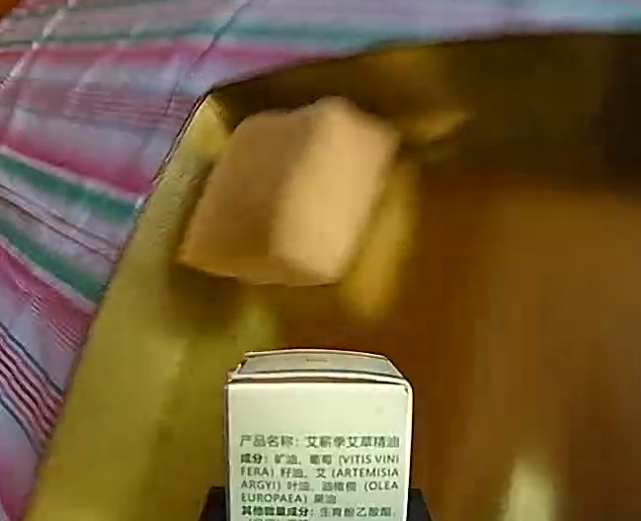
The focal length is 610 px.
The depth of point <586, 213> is 0.192 meters.
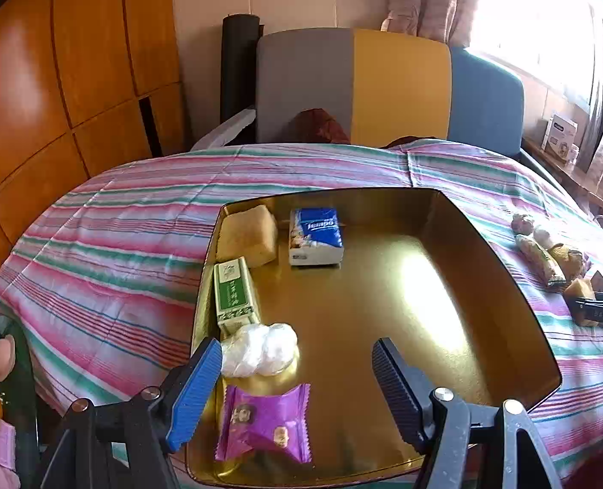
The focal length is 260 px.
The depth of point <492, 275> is 0.212 meters.
